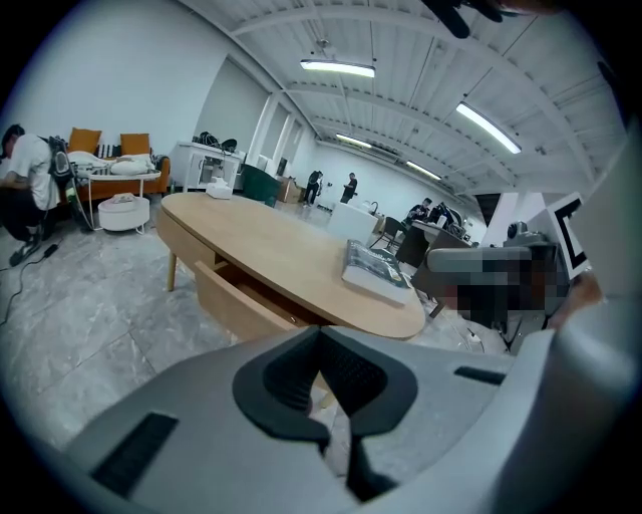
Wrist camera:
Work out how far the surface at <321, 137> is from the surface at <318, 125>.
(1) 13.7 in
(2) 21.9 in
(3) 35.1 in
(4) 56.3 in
2

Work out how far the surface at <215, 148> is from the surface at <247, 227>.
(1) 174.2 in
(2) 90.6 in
2

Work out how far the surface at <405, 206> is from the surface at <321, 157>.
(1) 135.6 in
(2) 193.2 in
1

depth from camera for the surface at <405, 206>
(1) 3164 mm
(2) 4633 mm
2

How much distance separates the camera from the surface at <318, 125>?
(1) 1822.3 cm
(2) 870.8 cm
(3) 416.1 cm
3

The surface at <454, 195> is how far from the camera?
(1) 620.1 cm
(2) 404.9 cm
2

